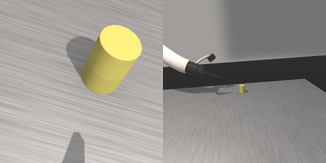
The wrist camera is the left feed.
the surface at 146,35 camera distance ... 29.1 centimeters
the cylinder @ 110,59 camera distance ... 20.7 centimeters
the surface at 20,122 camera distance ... 21.0 centimeters
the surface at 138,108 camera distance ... 24.3 centimeters
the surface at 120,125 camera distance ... 23.0 centimeters
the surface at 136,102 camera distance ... 24.6 centimeters
